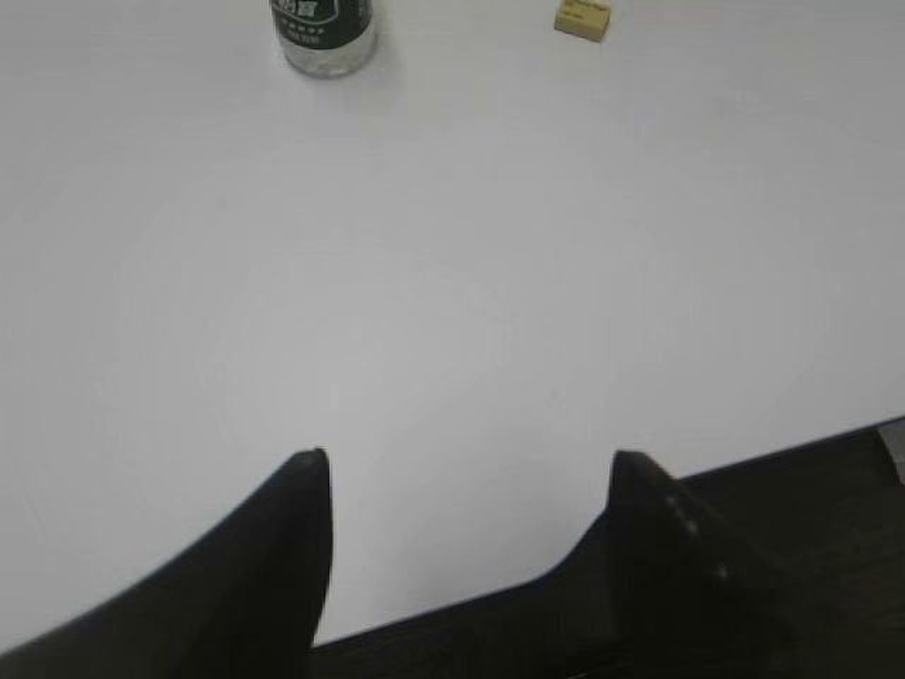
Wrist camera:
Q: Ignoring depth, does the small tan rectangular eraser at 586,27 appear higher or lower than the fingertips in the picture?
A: higher
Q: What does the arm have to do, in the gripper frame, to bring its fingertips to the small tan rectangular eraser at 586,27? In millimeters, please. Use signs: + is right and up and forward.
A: 79, 86, 374
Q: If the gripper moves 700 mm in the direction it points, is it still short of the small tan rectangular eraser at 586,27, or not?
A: no
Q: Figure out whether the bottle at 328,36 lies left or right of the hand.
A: left
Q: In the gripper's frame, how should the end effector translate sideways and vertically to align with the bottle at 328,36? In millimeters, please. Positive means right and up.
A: -75, 80
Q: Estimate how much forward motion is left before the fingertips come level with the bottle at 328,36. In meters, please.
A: 0.327
